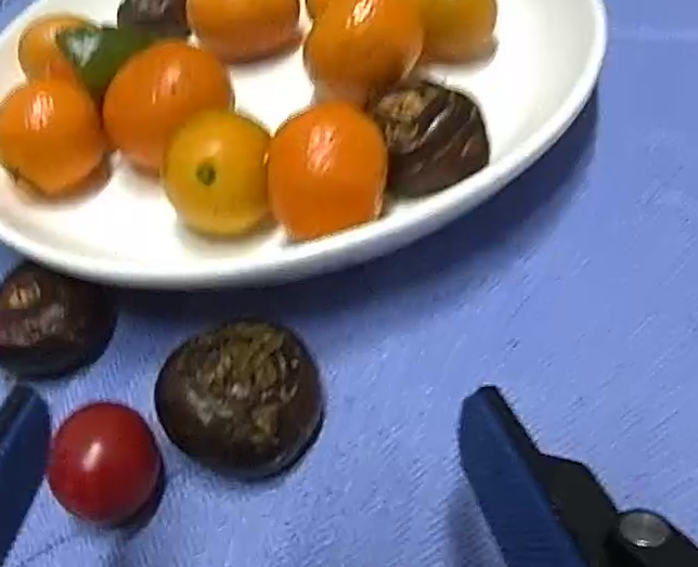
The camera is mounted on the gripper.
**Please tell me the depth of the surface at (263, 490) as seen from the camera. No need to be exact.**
The surface at (263, 490) sits 16 centimetres from the camera.

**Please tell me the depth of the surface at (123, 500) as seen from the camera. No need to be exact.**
The surface at (123, 500) sits 15 centimetres from the camera.

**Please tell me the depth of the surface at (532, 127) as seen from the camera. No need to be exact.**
The surface at (532, 127) sits 19 centimetres from the camera.

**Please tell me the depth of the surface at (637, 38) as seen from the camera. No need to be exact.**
The surface at (637, 38) sits 25 centimetres from the camera.

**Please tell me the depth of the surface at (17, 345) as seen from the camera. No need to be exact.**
The surface at (17, 345) sits 17 centimetres from the camera.

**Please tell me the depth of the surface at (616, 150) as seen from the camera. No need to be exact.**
The surface at (616, 150) sits 21 centimetres from the camera.

